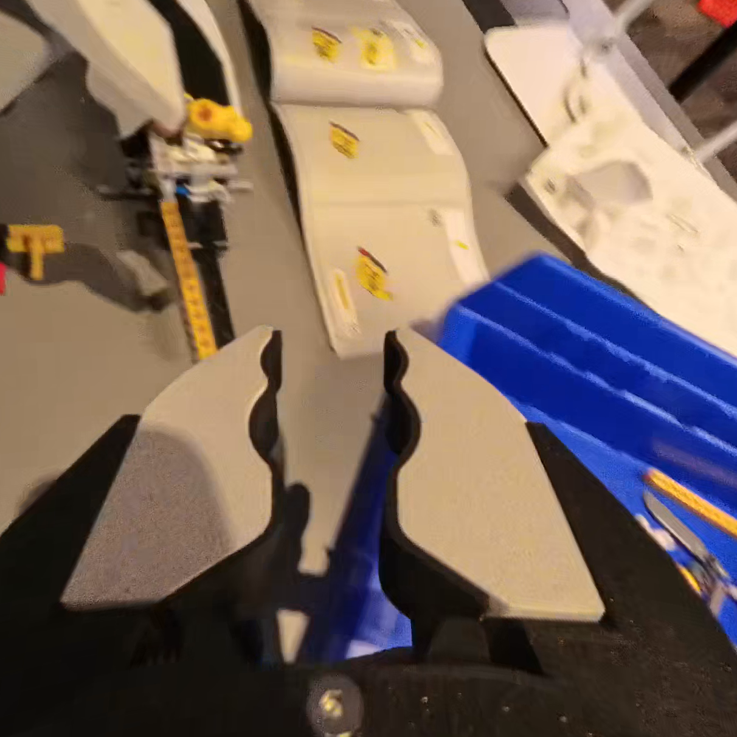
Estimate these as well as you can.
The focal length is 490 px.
Guess how far point (x=560, y=168) is from the lens. (Unit: centimetres) -> About 41 cm
Guess how far point (x=28, y=677) is from the lens. (Unit: centimetres) -> About 5 cm
Guess how far point (x=551, y=524) is from the lens. (Unit: centimetres) -> About 8 cm
Guess how far point (x=215, y=424) is from the lens. (Unit: centimetres) -> About 9 cm
